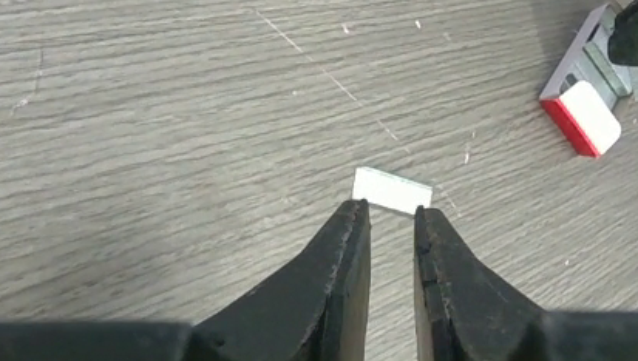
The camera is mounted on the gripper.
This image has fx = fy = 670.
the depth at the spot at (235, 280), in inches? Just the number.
8.2
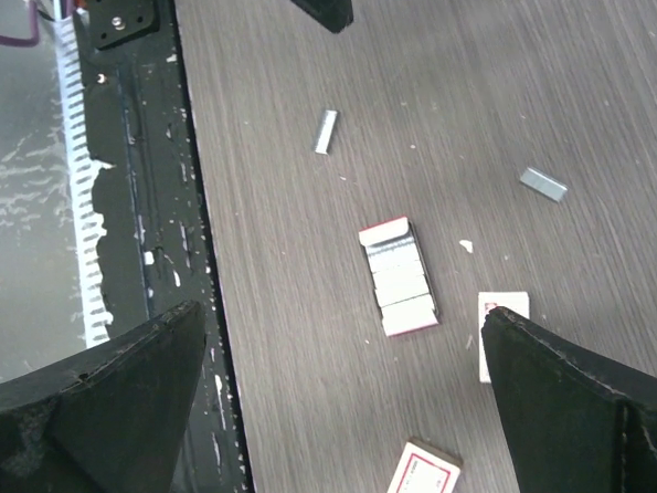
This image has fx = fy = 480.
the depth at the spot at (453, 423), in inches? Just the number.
12.1
